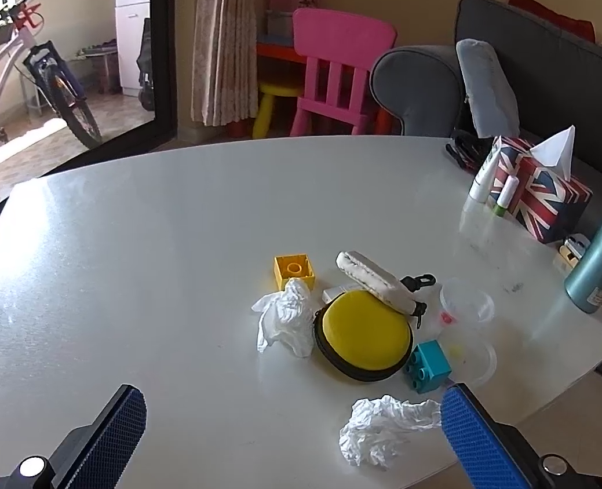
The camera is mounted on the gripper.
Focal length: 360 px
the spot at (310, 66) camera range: 47.3 inches
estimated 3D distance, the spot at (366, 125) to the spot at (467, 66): 23.9 inches
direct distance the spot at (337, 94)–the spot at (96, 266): 43.6 inches
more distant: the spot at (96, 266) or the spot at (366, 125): the spot at (366, 125)
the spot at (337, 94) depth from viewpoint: 48.0 inches
